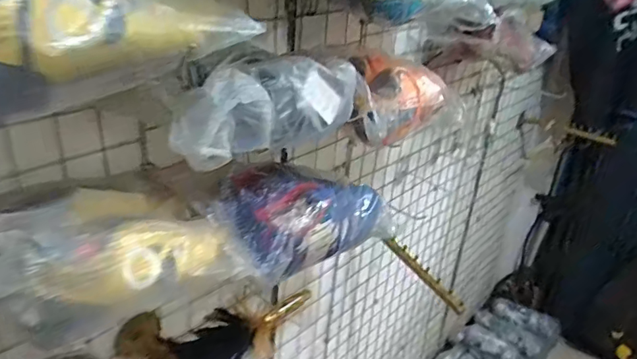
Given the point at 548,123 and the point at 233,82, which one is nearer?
the point at 233,82

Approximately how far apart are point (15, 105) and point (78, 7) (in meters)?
0.078

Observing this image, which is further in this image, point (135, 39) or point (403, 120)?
point (403, 120)

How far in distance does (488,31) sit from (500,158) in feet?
2.773

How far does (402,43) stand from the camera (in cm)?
109.8

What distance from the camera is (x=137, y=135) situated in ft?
2.087

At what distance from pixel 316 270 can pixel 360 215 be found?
342mm

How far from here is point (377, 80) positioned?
78.0cm

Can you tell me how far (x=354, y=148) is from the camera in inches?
40.05

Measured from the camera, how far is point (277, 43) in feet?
2.539

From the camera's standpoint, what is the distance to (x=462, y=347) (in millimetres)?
1970

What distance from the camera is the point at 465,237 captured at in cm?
185.2

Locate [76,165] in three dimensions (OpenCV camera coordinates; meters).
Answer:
(-0.269, -0.015, 0.582)

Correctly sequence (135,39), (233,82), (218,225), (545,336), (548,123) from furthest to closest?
(545,336), (548,123), (218,225), (233,82), (135,39)

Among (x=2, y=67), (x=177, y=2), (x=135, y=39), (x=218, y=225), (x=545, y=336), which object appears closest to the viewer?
(x=2, y=67)

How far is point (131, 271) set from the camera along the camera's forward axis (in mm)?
463

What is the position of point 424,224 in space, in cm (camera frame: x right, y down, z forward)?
(30.6, 12.8, 150.0)

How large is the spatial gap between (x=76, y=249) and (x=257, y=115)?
204mm

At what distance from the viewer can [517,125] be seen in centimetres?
190.3

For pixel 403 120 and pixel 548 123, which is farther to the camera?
pixel 548 123

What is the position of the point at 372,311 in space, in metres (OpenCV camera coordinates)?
(0.146, 0.354, 1.401)

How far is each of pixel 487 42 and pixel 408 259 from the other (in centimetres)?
45.1

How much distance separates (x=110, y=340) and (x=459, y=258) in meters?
1.383
